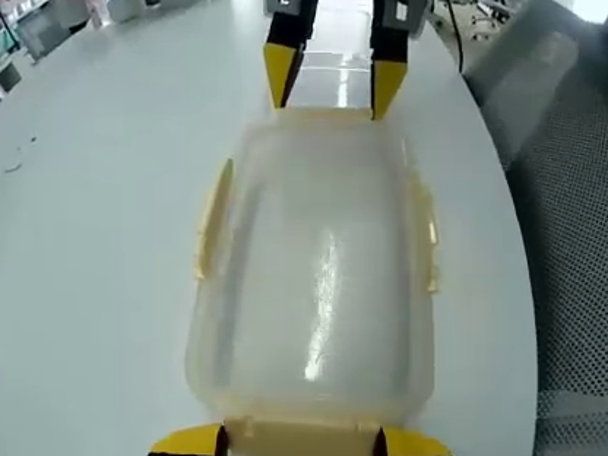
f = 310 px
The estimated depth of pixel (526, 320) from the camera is 16 centimetres.
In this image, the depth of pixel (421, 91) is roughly 30 centimetres.
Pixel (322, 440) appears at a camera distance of 10 centimetres.
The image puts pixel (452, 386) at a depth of 15 centimetres.
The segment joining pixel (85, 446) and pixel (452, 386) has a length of 24 centimetres.
